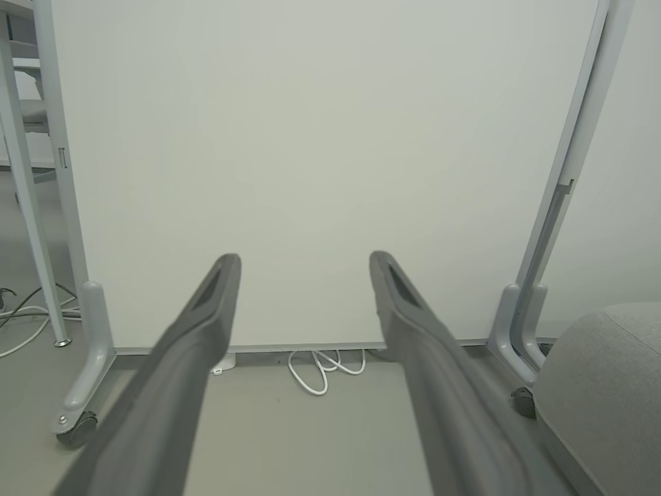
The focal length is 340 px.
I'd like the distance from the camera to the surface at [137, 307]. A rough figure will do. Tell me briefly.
Roughly 28 inches from the viewpoint.
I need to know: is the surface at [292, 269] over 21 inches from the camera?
yes
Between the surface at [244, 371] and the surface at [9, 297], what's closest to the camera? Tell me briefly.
That's the surface at [244, 371].
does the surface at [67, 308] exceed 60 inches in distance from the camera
no
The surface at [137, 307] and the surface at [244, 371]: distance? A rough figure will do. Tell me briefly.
Roughly 11 inches in a straight line.
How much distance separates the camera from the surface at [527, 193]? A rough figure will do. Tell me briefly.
It's about 29 inches away.
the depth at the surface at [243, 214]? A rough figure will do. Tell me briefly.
Maybe 26 inches.
